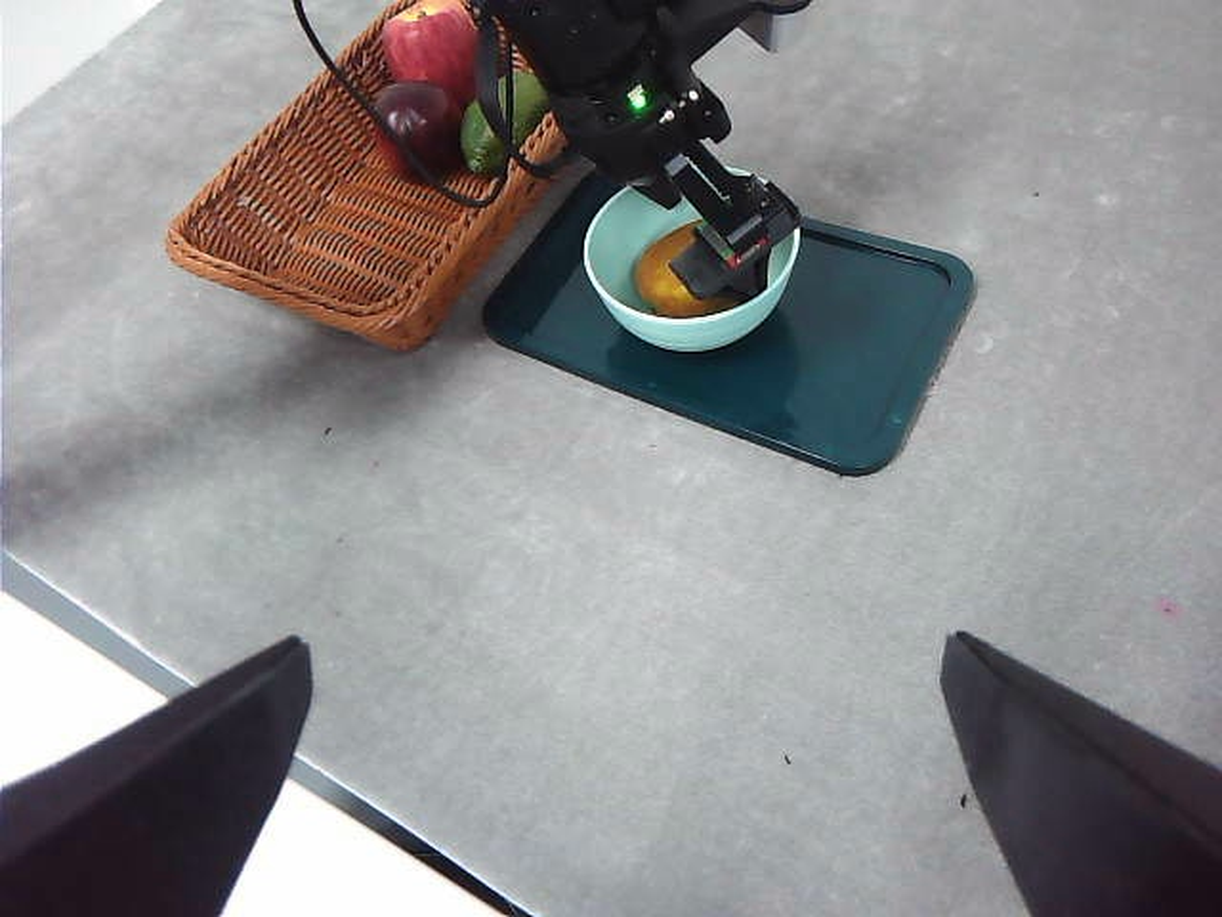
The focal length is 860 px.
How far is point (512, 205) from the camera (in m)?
0.547
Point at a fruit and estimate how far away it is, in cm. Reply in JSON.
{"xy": [667, 283], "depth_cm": 48.0}
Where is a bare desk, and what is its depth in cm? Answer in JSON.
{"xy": [613, 574], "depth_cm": 43.9}
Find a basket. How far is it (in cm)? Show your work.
Position in the image: (327, 230)
Edge pixels: (232, 159), (471, 278)
Span in pixels = √((471 - 232)² + (278 - 159)²) = 267 px
Real span ≈ 17.7 cm
Depth = focal length × real span / span in pixels = 860 × 17.7 / 267 = 57.0 cm
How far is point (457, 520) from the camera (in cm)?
46.7
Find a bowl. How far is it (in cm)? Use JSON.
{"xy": [621, 287], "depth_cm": 49.3}
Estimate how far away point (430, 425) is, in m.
0.504
